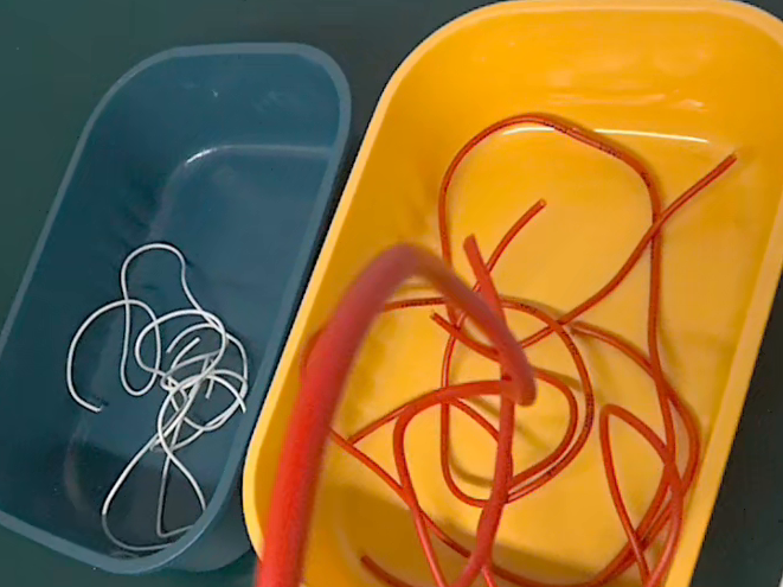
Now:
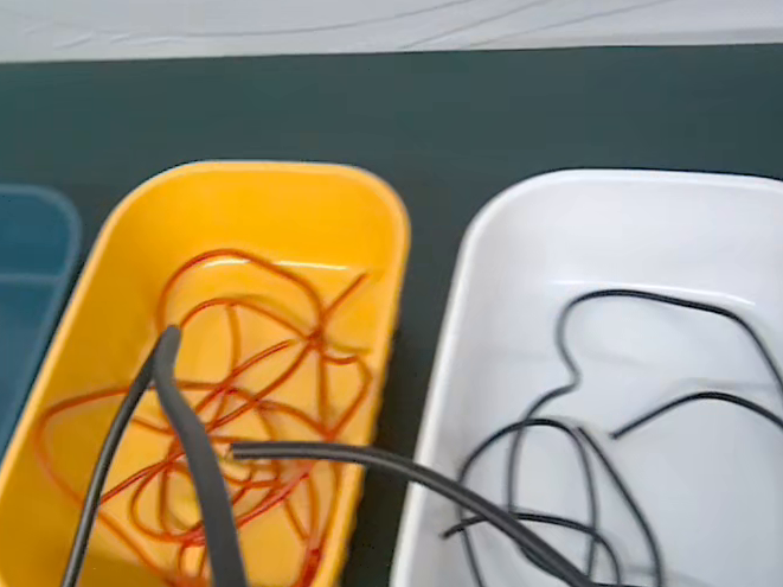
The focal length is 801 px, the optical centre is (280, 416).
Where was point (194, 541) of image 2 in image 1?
[478, 499]
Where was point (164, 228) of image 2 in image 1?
[454, 89]
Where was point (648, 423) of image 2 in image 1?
out of view
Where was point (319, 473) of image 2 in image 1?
[647, 427]
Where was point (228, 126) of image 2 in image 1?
out of view
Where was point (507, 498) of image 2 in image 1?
out of view
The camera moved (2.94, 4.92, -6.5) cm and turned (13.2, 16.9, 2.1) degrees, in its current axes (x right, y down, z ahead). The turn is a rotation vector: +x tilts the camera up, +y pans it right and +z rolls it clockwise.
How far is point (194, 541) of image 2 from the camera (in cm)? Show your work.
In image 1: (478, 499)
Lens distortion: small
Without the rotation = (478, 499) rotated by (-13.2, -16.9, -2.1) degrees = (247, 686)
Shift in y = 686 − 541 = 145 px
Pixels from centre = 686 − 416 = 270 px
Depth = (focal length × move down − pixels from centre × move ahead) ÷ shift = (801 × 4.92 − 270 × (-6.5)) ÷ 145 = (3940.92 − (-1755)) ÷ 145 = 5695.92 ÷ 145 = 39.3 cm
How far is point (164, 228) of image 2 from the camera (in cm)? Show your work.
In image 1: (454, 89)
Lens distortion: small, but non-square pixels can throw off triangulation
Depth by eye ≈ 45.2 cm
